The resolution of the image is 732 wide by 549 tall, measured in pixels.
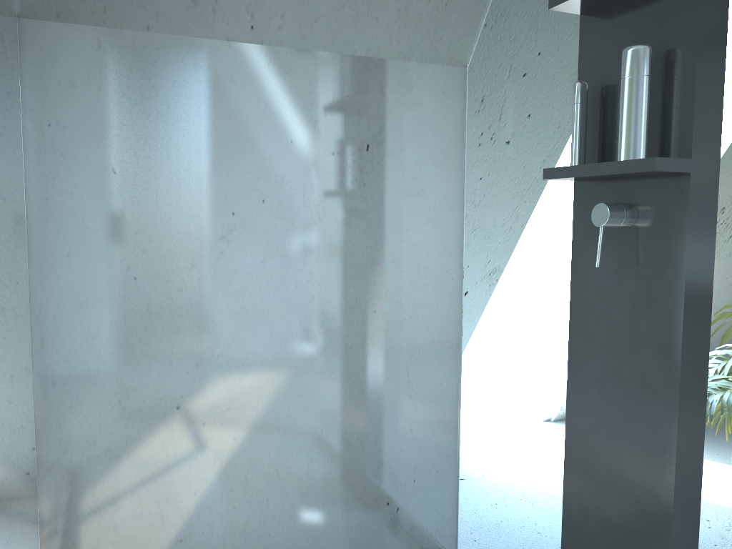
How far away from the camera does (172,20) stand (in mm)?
1308

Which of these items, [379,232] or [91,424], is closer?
[91,424]

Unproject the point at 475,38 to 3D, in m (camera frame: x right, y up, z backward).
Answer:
(0.27, 0.58, -1.55)

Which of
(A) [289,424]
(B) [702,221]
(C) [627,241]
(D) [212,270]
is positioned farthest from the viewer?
(A) [289,424]

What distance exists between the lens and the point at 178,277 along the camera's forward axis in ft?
4.51

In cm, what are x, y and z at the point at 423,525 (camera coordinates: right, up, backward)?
(15, -66, -167)

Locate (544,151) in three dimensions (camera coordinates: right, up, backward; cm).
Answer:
(37, 26, -133)

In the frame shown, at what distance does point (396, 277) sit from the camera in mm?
1577

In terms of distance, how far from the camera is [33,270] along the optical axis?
4.15 ft

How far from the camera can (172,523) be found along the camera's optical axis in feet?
4.65

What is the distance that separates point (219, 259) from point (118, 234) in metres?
0.21

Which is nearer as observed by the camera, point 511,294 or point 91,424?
point 91,424

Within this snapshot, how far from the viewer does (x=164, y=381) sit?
54.4 inches

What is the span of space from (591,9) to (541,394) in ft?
2.51

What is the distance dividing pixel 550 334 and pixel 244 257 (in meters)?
0.69

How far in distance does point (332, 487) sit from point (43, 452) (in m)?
0.65

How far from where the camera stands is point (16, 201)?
111 centimetres

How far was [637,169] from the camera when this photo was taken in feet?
3.07

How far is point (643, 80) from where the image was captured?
96 cm

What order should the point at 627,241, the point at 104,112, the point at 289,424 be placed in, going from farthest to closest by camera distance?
the point at 289,424 → the point at 104,112 → the point at 627,241

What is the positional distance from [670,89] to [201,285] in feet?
3.21

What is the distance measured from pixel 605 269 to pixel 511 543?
0.75m

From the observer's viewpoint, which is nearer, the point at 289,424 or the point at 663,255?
the point at 663,255
